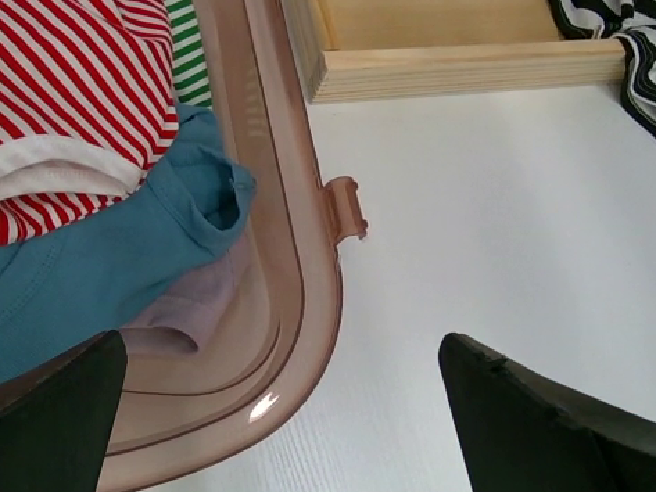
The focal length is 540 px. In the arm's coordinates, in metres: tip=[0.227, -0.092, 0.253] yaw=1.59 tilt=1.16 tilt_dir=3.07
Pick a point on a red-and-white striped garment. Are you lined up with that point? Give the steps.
Red-and-white striped garment: at (9, 74)
Where the gripper would land if it went straight down: (220, 392)
Gap right in the image: about -0.113 m
Gap up in the image: about 0.132 m
Image right, in the arm's axes = (cos(yaw), sin(yaw)) = (cos(1.59), sin(1.59)) = (-0.019, 1.000)
Image up, in the arm's axes = (-sin(yaw), cos(yaw)) = (-1.000, -0.019)
Move = gap right * image right + gap up * image up = -0.113 * (-0.019, 1.000) + 0.132 * (-1.000, -0.019) = (-0.130, -0.116) m
Target = tip + move = (0.227, -0.092) + (-0.130, -0.116) = (0.097, -0.208) m
Distance to move = sqrt((-0.130)^2 + (-0.116)^2) = 0.174 m
Lined up (within 0.02 m)? 0.174 >= 0.02, so no
